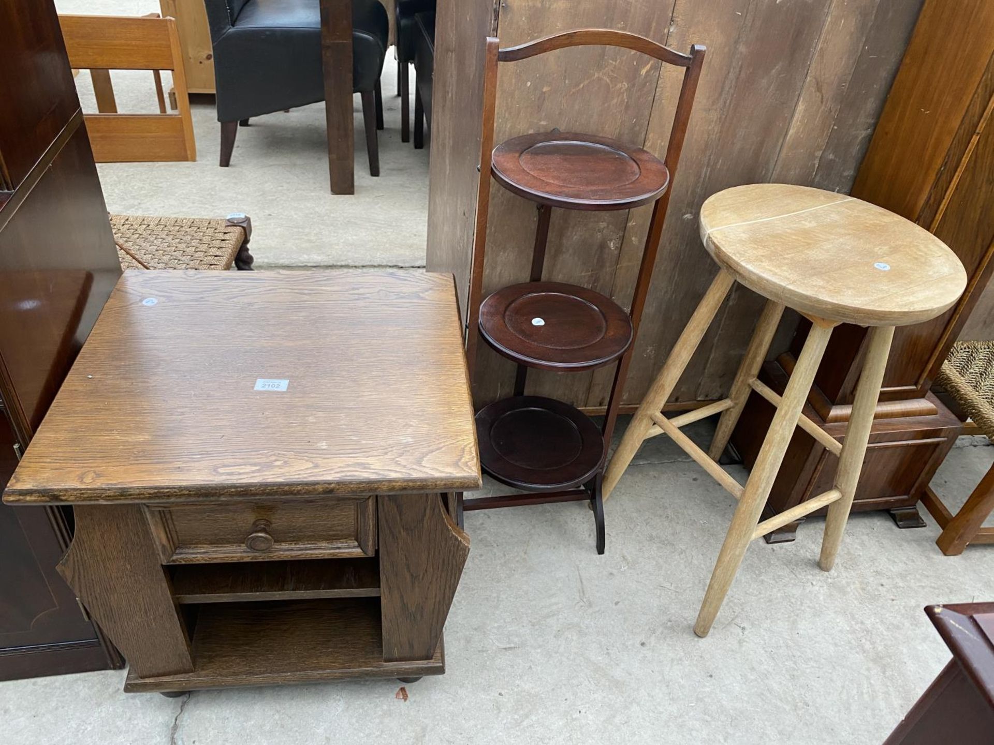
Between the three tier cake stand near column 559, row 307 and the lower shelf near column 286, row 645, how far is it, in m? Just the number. 0.70
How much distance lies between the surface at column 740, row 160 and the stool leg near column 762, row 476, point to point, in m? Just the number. 0.54
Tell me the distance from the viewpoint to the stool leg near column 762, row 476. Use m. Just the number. 1.61
